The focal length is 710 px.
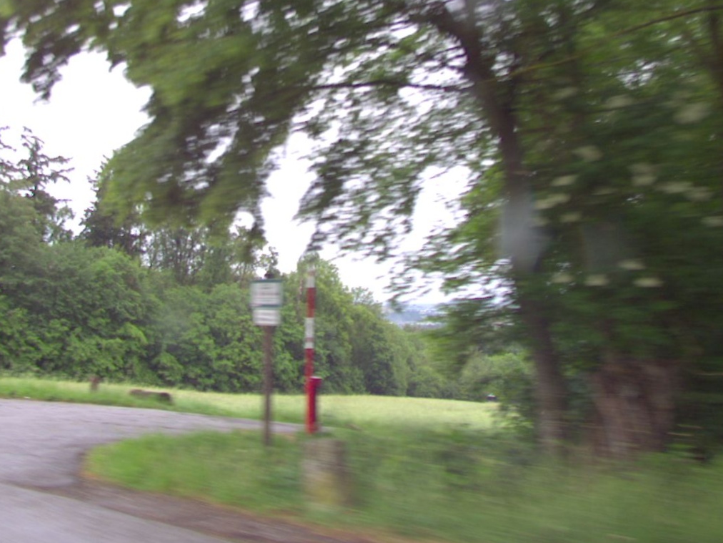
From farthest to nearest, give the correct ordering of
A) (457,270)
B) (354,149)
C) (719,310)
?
1. (457,270)
2. (354,149)
3. (719,310)

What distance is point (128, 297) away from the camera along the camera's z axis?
73713mm

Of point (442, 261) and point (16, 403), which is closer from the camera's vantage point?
point (16, 403)

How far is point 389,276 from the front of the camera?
13.5 m

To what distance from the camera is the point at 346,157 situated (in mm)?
10633

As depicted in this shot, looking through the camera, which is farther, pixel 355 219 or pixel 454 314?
pixel 454 314

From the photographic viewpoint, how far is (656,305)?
28.4ft

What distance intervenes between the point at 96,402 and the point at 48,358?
53.8 metres

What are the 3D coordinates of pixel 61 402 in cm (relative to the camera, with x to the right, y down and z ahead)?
(-580, 247, 1309)

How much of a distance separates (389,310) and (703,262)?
21.8 feet

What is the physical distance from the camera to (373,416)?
78.2 feet

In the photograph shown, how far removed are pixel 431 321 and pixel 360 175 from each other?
6.31m

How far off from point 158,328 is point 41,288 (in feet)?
48.0

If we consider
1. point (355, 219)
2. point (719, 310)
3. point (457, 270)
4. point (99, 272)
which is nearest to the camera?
point (719, 310)

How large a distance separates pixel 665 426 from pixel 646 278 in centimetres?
152

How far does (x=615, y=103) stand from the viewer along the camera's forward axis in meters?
8.31

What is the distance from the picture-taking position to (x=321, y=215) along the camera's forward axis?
38.0 ft

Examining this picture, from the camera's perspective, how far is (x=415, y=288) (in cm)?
1455

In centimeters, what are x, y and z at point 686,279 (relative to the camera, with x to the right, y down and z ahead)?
(351, 9, 850)

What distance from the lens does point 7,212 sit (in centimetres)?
6494

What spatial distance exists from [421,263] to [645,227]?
612cm

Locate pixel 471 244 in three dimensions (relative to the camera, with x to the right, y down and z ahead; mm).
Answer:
(2484, -603, 17189)
